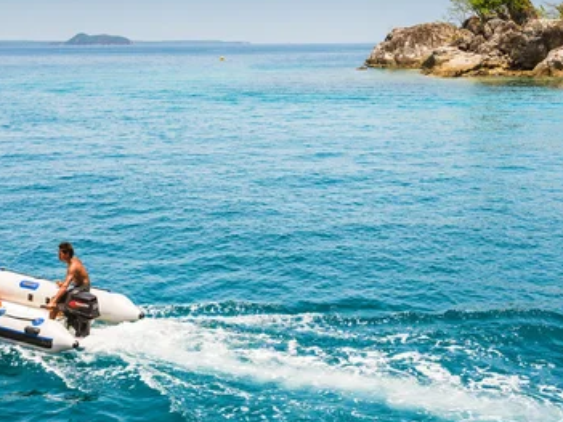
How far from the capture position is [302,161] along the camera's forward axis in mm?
39939

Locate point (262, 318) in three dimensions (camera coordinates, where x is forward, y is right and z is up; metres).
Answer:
(18.64, -0.51, -2.95)

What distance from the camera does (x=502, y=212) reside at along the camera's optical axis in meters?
27.9

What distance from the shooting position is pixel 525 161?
38358 mm

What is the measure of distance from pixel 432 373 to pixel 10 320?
10.7 meters

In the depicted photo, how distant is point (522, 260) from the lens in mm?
22365

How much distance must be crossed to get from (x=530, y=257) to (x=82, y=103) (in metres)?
61.9

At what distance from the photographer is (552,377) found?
1517 centimetres

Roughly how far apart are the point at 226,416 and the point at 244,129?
134 ft

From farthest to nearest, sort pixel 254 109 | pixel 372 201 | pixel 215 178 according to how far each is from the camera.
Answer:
pixel 254 109 → pixel 215 178 → pixel 372 201

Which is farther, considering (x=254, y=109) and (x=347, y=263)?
(x=254, y=109)

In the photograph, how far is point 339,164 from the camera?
127 ft

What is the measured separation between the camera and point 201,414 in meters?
14.5

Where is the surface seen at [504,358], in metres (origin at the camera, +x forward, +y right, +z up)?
(16.12, 5.44, -3.60)

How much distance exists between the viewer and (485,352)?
54.0 feet

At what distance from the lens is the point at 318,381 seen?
15.4 metres

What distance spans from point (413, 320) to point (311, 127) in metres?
36.4

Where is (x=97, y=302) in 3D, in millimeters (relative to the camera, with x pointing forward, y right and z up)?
(17662, -4678, -2326)

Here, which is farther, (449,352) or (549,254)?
(549,254)

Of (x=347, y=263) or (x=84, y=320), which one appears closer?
(x=84, y=320)

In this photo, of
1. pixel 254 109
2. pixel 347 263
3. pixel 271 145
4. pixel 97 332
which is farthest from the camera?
pixel 254 109

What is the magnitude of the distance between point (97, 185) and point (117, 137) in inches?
633

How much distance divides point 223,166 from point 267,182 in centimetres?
525
